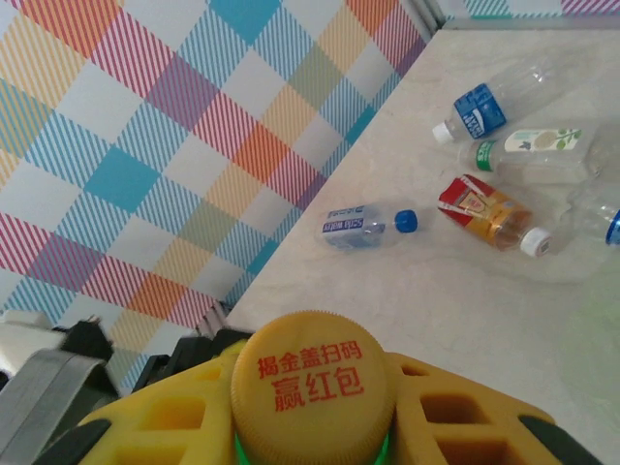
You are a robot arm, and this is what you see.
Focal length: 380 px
The red-labelled bottle at column 484, row 208 lies at roughly 0.430 m from the camera.
The depth of the yellow cap at column 311, row 383 is 0.068 m.
Measured in 3D, the distance from the yellow cap at column 311, row 383 to pixel column 553, row 180 is 0.483 m.
The z-distance from the camera to pixel column 451, row 251 is 0.500 m.
Measured from the camera, pixel column 160, row 88 is 0.594 m away.
From the lens, pixel column 524, row 139 is about 0.433 m away.
Pixel column 553, row 180 is at a depth of 0.443 m.
